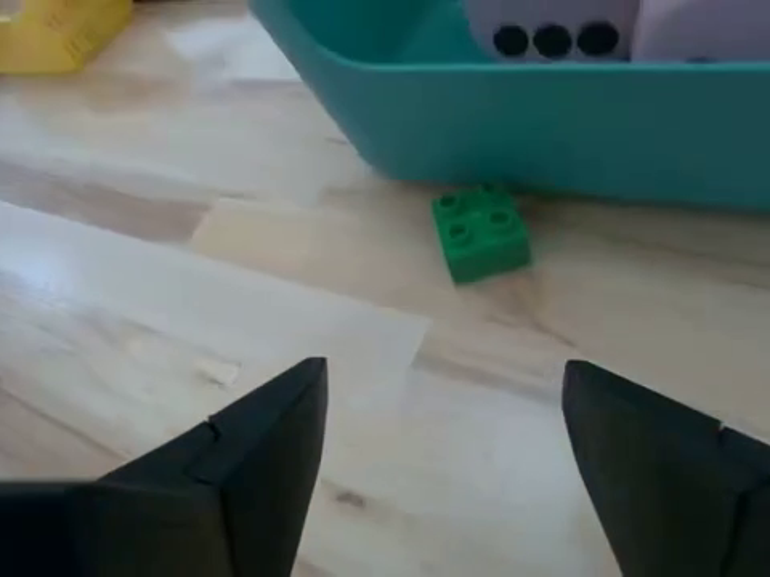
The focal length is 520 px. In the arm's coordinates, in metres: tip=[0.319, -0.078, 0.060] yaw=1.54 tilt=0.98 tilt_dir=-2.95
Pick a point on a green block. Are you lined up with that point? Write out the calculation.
Green block: pixel (482, 229)
Spot straight below the gripper: (504, 470)
Error right in the picture ≈ 0.003 m
Error up in the picture ≈ 0.084 m
Picture right, in the arm's axes = (cos(yaw), sin(yaw)) = (cos(1.54), sin(1.54)) = (0.031, 1.000)
Picture up, in the arm's axes = (-sin(yaw), cos(yaw)) = (-1.000, 0.031)
Move = error right × picture right + error up × picture up = 0.003 × (0.031, 1.000) + 0.084 × (-1.000, 0.031) = (-0.084, 0.006) m
Goal = tip + move = (0.319, -0.078) + (-0.084, 0.006) = (0.235, -0.072) m
Distance to move = √((-0.084)² + 0.006²) = 0.084 m
Lined up (within 0.02 m)? 0.084 ≥ 0.02, so no
